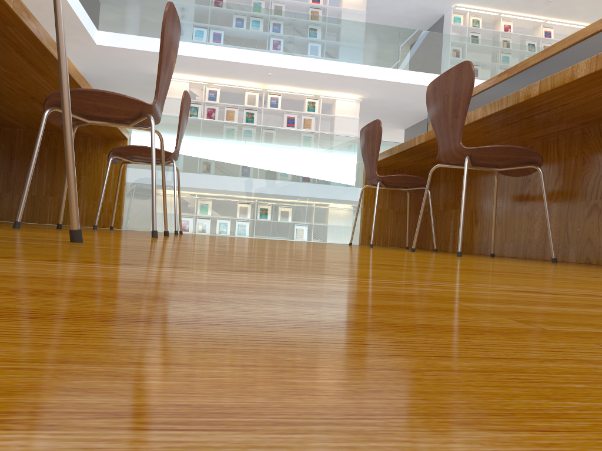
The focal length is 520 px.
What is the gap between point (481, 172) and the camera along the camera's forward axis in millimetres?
2973

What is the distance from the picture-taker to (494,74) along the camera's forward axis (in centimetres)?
922

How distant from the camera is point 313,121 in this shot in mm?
9782

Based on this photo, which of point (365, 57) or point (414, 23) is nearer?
point (365, 57)

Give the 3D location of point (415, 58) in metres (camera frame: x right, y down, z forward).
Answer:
(1.97, -2.88, 8.97)

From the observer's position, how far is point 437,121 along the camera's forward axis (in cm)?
205

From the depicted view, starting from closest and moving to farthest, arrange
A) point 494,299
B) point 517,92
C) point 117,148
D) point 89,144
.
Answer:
point 494,299 → point 517,92 → point 117,148 → point 89,144

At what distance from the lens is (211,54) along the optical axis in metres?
8.27

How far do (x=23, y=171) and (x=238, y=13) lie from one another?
20.4ft

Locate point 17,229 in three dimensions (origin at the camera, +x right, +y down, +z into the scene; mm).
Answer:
(-692, 11, 1273)

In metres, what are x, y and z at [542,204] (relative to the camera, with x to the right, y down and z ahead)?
(1.11, -0.10, 2.40)

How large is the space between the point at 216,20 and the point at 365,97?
3.09m

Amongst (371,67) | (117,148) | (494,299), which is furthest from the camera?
(371,67)

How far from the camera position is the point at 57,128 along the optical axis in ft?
9.89

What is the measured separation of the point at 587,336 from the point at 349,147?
140 inches

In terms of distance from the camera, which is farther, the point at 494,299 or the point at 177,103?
the point at 177,103

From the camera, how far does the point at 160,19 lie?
8237 mm

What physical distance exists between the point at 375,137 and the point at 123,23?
6767 millimetres

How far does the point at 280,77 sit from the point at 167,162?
269 inches

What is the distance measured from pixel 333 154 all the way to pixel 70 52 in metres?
6.59

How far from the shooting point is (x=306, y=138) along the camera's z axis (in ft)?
11.9

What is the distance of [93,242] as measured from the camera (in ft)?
2.56

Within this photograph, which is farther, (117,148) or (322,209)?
(322,209)
